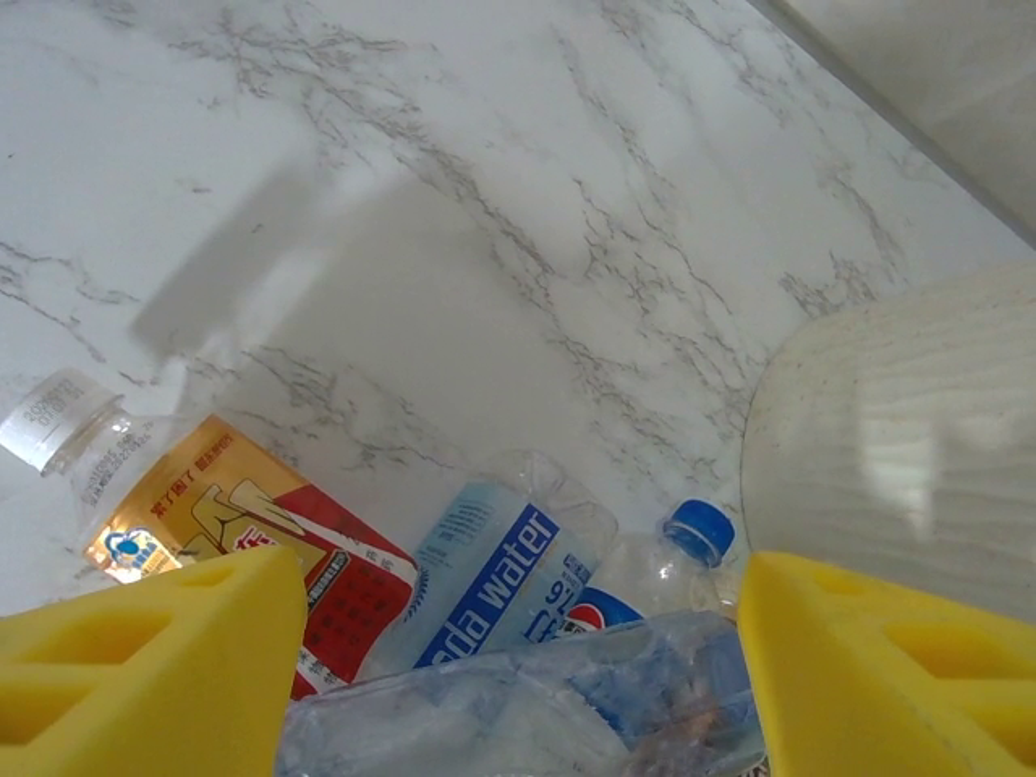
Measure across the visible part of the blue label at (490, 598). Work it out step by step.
True size ≈ 1.6 cm
Edge pixels: (471, 585), (506, 609)
Size in the image = √((506 − 471)² + (609 − 585)²) = 42 px
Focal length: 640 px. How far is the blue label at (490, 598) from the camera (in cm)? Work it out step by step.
Distance = focal length × true size / size in the image = 640 × 1.6 / 42 = 24.4 cm
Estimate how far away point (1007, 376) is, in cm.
24.4
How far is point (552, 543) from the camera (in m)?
0.24
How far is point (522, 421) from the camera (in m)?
0.30
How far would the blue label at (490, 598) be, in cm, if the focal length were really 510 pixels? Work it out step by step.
Distance = focal length × true size / size in the image = 510 × 1.6 / 42 = 19.4 cm
